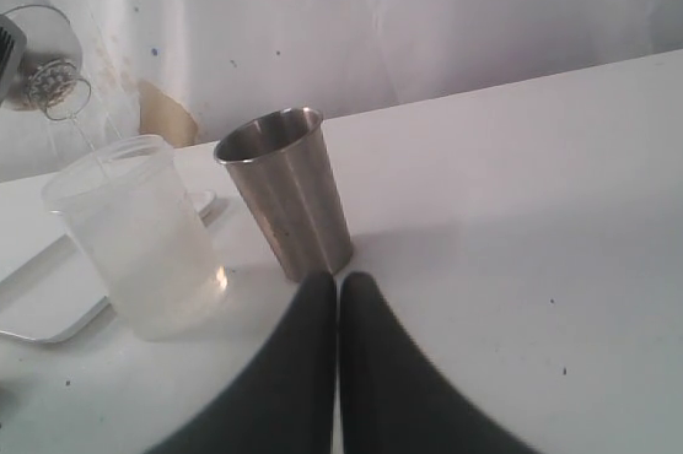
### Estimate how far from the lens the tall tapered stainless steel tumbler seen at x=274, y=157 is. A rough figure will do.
42 cm

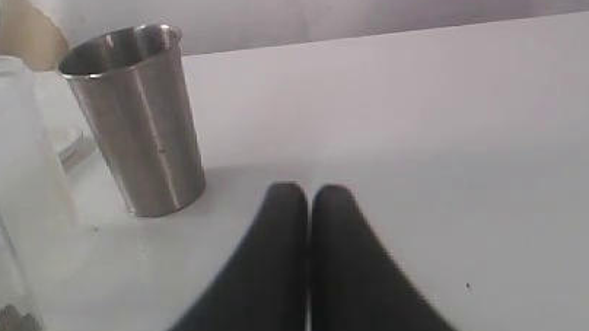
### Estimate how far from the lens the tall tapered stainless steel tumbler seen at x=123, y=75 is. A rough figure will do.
46 cm

